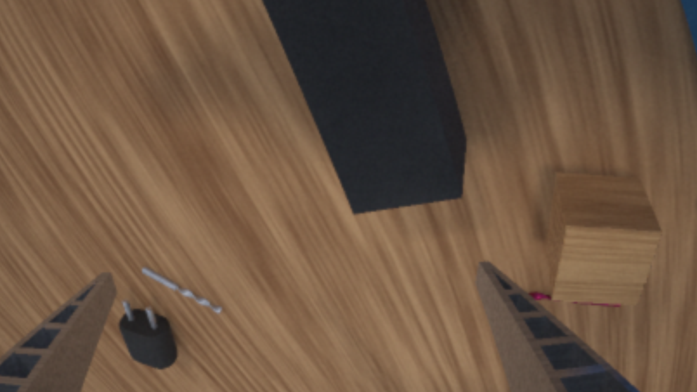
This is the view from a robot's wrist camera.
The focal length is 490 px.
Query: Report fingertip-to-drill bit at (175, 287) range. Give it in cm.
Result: Approximately 17.8 centimeters
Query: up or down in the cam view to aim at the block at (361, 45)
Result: Up
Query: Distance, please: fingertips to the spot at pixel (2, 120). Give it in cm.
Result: Approximately 23.6 centimeters
